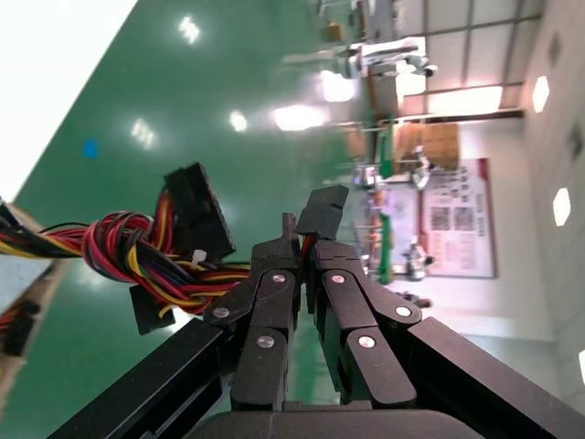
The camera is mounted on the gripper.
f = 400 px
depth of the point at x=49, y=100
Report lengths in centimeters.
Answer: about 71.1 cm
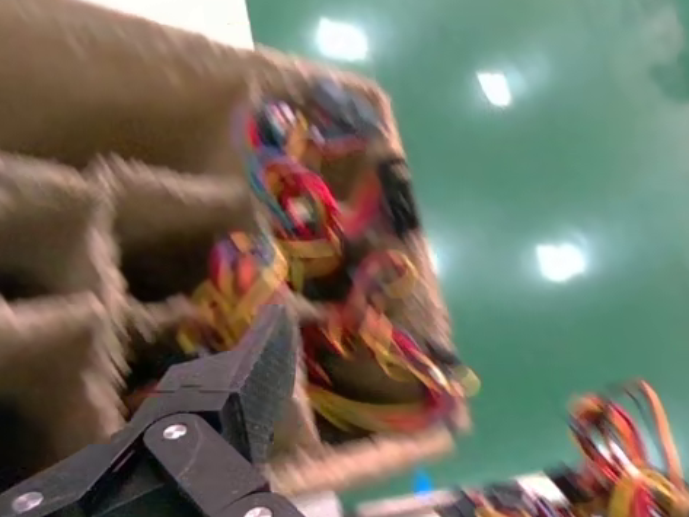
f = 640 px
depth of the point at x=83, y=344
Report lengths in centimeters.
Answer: about 32.9 cm
